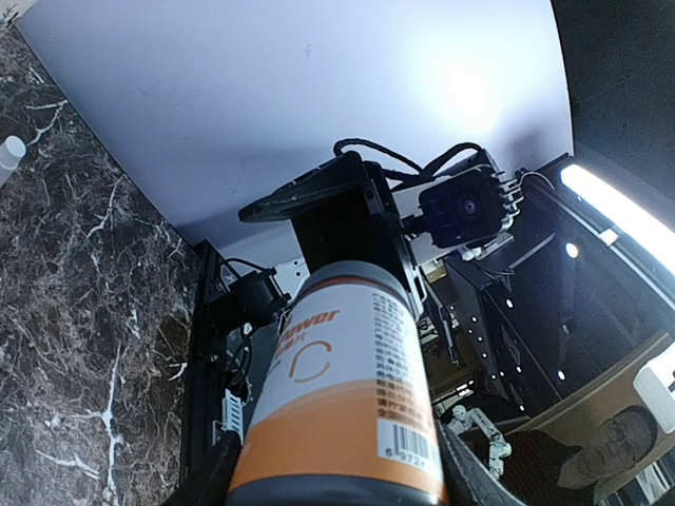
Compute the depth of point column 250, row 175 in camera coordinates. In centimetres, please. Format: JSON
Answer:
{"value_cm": 70}
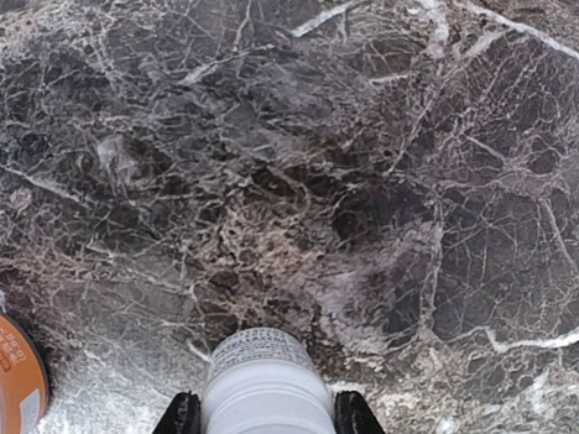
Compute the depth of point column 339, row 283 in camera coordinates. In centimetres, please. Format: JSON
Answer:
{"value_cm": 13}
